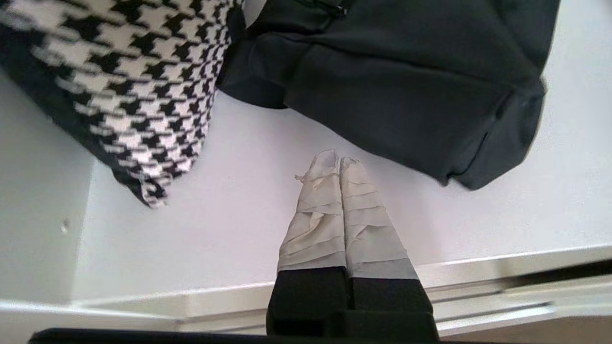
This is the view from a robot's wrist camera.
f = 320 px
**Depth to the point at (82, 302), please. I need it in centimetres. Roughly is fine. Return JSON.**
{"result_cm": 24}

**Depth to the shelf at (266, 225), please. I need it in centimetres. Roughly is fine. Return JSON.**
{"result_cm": 29}

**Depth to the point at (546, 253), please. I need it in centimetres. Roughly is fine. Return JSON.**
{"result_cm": 33}

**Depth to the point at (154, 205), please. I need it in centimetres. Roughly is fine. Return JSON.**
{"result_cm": 28}

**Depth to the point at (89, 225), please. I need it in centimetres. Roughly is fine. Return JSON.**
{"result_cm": 27}

